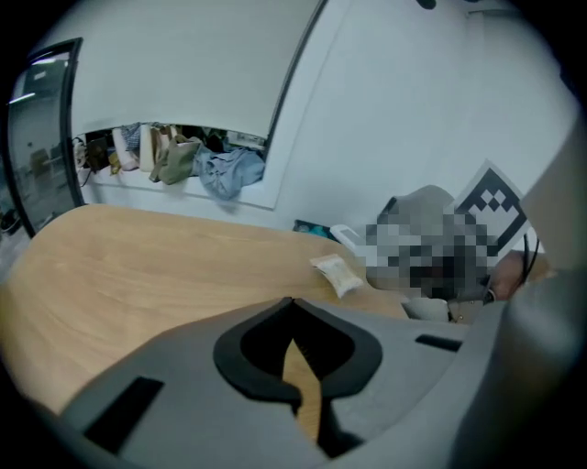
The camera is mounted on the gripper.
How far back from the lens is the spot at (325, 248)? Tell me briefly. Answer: 35.6 cm.
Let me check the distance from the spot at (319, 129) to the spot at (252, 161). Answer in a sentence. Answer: The distance is about 40.4 cm.
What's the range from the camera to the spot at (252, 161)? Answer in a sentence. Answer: It's about 73.5 cm away.
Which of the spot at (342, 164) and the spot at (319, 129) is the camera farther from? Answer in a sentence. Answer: I think the spot at (342, 164).
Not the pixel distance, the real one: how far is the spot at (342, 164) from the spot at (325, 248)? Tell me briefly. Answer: About 54.3 cm, straight-line.
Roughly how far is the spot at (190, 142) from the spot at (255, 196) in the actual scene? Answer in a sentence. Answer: The distance is about 44.0 cm.
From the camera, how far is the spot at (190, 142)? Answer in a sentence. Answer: Its depth is about 52.3 cm.
